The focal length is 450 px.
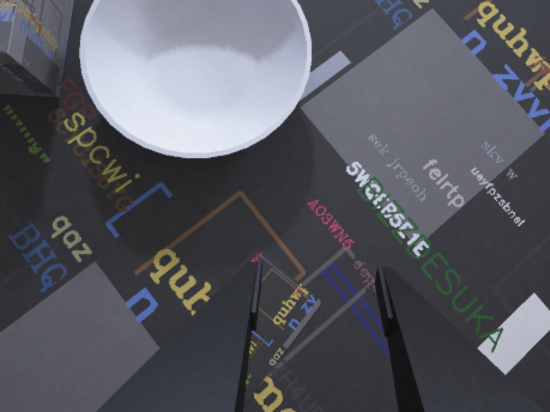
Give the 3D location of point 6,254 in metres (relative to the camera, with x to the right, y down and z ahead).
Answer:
(-0.161, 0.029, 0.280)

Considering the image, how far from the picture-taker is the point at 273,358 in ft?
0.911

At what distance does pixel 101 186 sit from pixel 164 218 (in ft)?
0.148

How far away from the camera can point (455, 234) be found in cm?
29.3

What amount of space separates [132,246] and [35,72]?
0.381 ft

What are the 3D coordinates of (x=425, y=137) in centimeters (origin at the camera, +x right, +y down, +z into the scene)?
(10.4, -4.8, 30.1)

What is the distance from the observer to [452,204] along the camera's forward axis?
0.295m

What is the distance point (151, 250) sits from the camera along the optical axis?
283 millimetres

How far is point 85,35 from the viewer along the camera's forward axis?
10.36 inches

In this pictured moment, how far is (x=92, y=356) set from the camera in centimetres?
27.5

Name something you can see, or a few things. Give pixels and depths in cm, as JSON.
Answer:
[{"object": "bowl", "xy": [195, 52], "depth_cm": 29.7}]

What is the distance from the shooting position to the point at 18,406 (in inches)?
10.62

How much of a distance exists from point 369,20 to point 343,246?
0.531 feet

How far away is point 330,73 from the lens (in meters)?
0.303
